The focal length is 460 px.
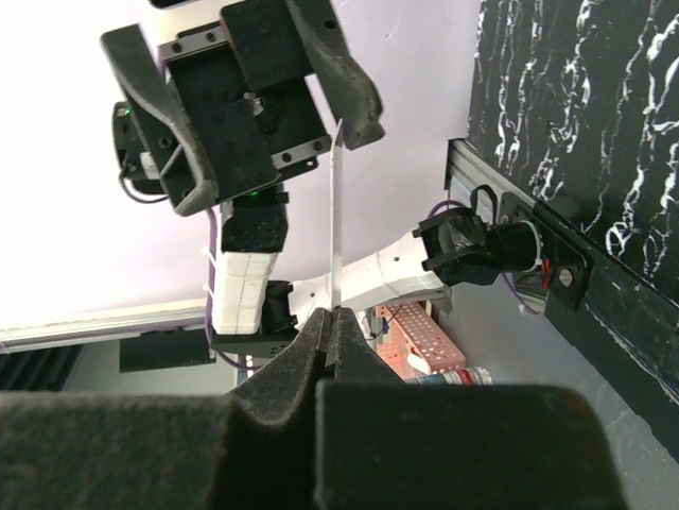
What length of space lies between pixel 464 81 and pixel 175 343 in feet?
2.621

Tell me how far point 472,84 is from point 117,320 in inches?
29.42

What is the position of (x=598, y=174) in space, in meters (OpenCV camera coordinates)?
(0.258, -0.080, 0.447)

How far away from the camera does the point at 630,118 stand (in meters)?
0.399

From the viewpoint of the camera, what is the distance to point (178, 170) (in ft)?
0.796

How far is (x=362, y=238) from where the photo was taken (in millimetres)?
880

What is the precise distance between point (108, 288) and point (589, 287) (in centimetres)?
78.0

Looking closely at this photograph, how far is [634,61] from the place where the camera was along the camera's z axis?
38.7 centimetres

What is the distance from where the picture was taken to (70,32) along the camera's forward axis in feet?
2.112

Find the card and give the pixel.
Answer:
(335, 213)

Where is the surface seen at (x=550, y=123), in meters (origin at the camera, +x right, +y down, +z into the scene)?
(0.244, -0.152, 0.522)

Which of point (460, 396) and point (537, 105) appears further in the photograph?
point (537, 105)

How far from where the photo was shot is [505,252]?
0.537 m

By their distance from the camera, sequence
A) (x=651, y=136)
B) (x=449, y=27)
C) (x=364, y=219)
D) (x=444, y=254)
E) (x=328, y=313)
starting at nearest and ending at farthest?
1. (x=328, y=313)
2. (x=651, y=136)
3. (x=444, y=254)
4. (x=449, y=27)
5. (x=364, y=219)

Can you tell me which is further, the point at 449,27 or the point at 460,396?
the point at 449,27

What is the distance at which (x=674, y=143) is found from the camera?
0.356m

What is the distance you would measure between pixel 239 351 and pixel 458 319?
47.0 centimetres

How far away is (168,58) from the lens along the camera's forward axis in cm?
25.0
